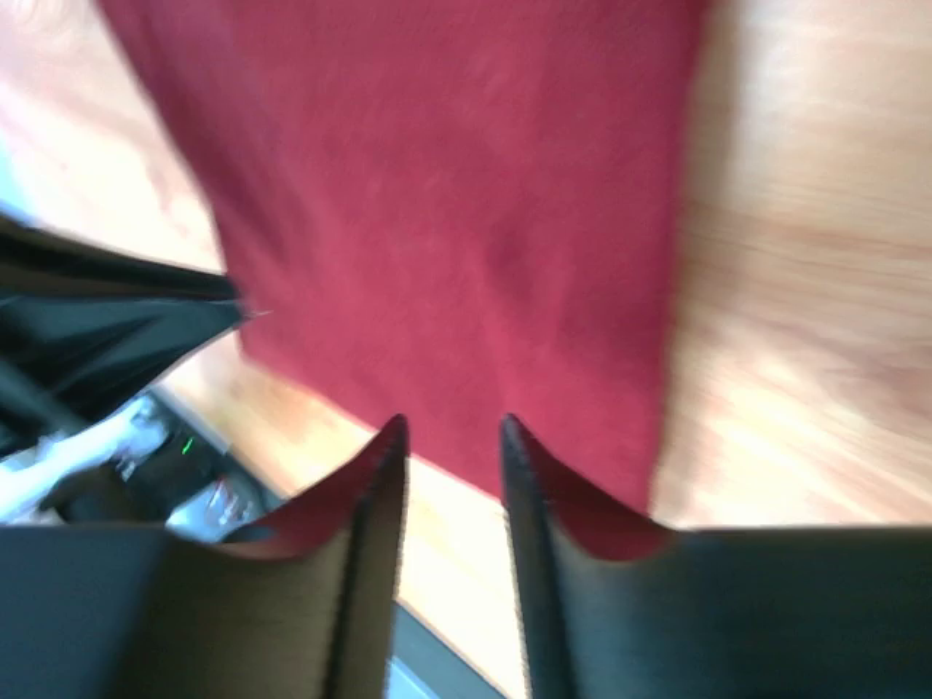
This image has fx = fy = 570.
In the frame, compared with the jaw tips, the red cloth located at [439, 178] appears higher.
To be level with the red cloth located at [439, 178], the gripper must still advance 0.083 m.
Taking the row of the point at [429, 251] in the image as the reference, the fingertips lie below it.
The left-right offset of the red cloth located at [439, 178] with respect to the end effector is 0.006 m left.
